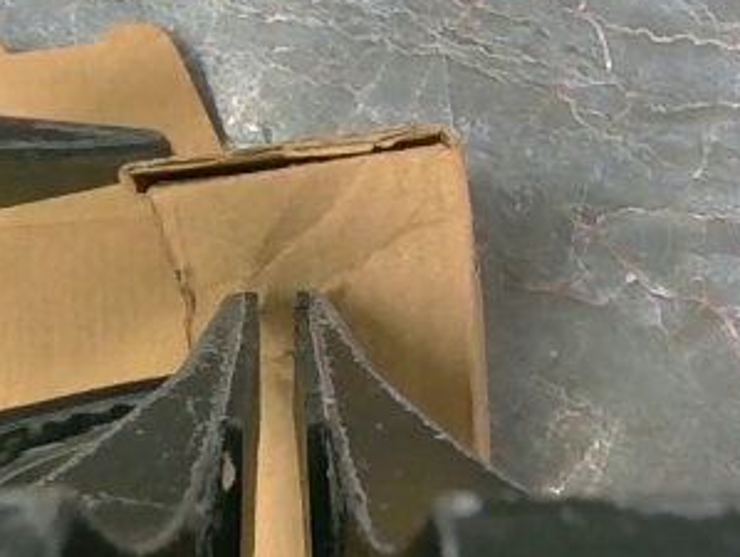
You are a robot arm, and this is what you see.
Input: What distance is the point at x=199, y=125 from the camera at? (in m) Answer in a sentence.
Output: The range from the camera to the point at x=199, y=125 is 0.23 m.
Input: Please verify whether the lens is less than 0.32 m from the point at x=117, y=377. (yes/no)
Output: yes
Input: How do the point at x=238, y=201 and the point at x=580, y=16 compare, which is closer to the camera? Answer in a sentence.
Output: From the camera's viewpoint, the closer of the point at x=238, y=201 and the point at x=580, y=16 is the point at x=238, y=201.
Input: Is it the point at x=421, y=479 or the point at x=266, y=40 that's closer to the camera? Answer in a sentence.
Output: In this photo, of the point at x=421, y=479 and the point at x=266, y=40, the one closer to the camera is the point at x=421, y=479.
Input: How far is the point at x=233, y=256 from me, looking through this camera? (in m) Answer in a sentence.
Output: From the look of it, the point at x=233, y=256 is 0.15 m from the camera.
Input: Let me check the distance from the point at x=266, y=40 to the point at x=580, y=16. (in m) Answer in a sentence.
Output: The straight-line distance between the point at x=266, y=40 and the point at x=580, y=16 is 0.08 m.
